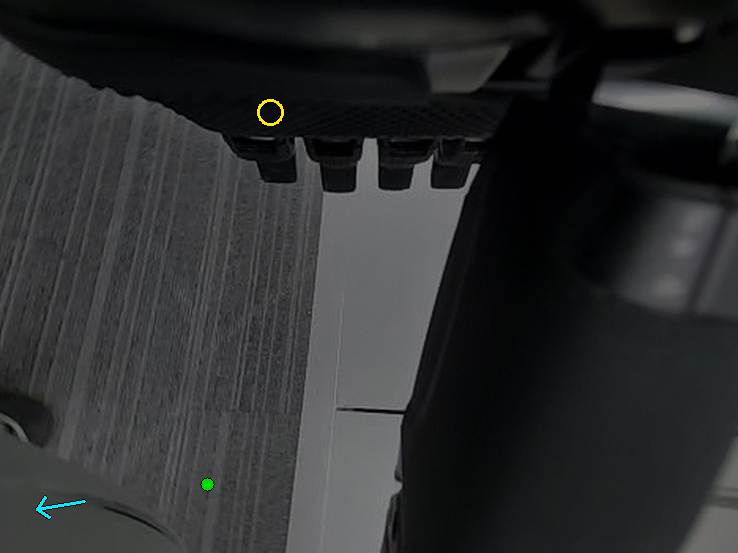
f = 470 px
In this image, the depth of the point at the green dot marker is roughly 60.1 cm.
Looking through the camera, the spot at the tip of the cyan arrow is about 13.6 cm away.
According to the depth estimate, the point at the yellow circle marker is 6.9 cm from the camera.
